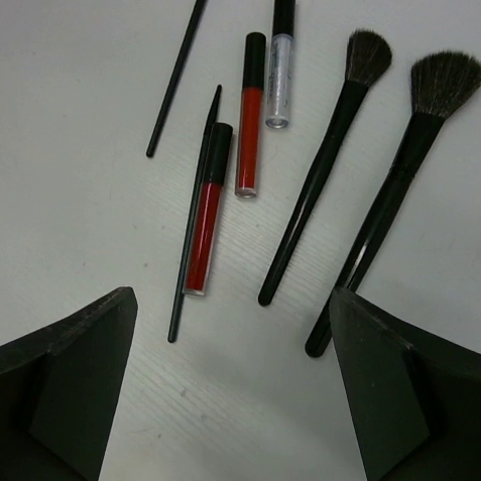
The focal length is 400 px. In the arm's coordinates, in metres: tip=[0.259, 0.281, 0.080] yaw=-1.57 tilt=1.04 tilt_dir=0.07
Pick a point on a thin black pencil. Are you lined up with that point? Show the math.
Thin black pencil: pixel (167, 96)
Where the gripper would land if it went straight down: (248, 302)
Gap right in the picture ≈ -0.050 m
Gap up in the picture ≈ 0.130 m
Picture right, in the arm's axes = (cos(yaw), sin(yaw)) = (cos(-1.57), sin(-1.57)) = (0.001, -1.000)
Picture up, in the arm's axes = (-sin(yaw), cos(yaw)) = (1.000, 0.001)
Move = gap right × picture right + gap up × picture up = -0.050 × (0.001, -1.000) + 0.130 × (1.000, 0.001) = (0.130, 0.050) m
New position = tip + move = (0.259, 0.281) + (0.130, 0.050) = (0.389, 0.331) m
Distance to move = √(0.130² + 0.050²) = 0.139 m
Lined up (within 0.02 m)? 0.139 ≥ 0.02, so no
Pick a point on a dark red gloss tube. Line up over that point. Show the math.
Dark red gloss tube: pixel (221, 131)
Where the gripper would land if it went straight down: (248, 302)
Gap right in the picture ≈ -0.014 m
Gap up in the picture ≈ 0.099 m
Picture right, in the arm's axes = (cos(yaw), sin(yaw)) = (cos(-1.57), sin(-1.57)) = (0.001, -1.000)
Picture up, in the arm's axes = (-sin(yaw), cos(yaw)) = (1.000, 0.001)
Move = gap right × picture right + gap up × picture up = -0.014 × (0.001, -1.000) + 0.099 × (1.000, 0.001) = (0.099, 0.014) m
New position = tip + move = (0.259, 0.281) + (0.099, 0.014) = (0.358, 0.295) m
Distance to move = √(0.099² + 0.014²) = 0.100 m
Lined up before the move (within 0.02 m)? 0.100 ≥ 0.02, so no
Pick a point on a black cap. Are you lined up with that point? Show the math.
Black cap: pixel (255, 40)
Where the gripper would land if it went straight down: (248, 302)
Gap right in the picture ≈ 0.007 m
Gap up in the picture ≈ 0.158 m
Picture right, in the arm's axes = (cos(yaw), sin(yaw)) = (cos(-1.57), sin(-1.57)) = (0.001, -1.000)
Picture up, in the arm's axes = (-sin(yaw), cos(yaw)) = (1.000, 0.001)
Move = gap right × picture right + gap up × picture up = 0.007 × (0.001, -1.000) + 0.158 × (1.000, 0.001) = (0.158, -0.007) m
New position = tip + move = (0.259, 0.281) + (0.158, -0.007) = (0.417, 0.274) m
Distance to move = √(0.158² + (-0.007)²) = 0.158 m
Lined up (within 0.02 m)? 0.158 ≥ 0.02, so no
